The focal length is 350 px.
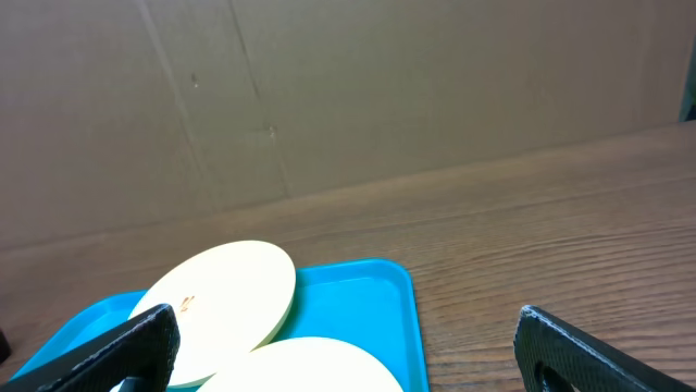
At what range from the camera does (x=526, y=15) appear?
0.508 meters

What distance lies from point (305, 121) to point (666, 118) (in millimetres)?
586

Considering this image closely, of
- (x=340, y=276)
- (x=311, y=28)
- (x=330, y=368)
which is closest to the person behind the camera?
(x=330, y=368)

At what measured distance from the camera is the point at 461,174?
0.570 m

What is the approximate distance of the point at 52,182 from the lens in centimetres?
67.1

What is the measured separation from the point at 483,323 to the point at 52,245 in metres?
0.813

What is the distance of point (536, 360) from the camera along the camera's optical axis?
0.277 feet

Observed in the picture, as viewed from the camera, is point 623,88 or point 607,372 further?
point 623,88

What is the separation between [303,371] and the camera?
0.288 meters

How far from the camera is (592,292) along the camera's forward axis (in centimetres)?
30.9

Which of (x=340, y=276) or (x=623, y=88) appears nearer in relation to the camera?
(x=340, y=276)

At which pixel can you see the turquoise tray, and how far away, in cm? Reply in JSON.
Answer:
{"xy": [370, 299], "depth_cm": 36.0}

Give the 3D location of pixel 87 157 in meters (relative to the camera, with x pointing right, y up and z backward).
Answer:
(-0.475, 0.069, -0.645)

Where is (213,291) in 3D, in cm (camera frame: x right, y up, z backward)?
(-15.4, -11.3, -41.2)

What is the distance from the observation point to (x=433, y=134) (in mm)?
593

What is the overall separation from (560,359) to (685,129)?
67.8 centimetres

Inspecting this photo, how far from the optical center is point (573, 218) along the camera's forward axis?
40.8cm

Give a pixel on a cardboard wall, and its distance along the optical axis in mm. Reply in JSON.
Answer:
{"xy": [327, 99], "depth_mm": 577}

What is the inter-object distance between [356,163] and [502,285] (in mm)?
343
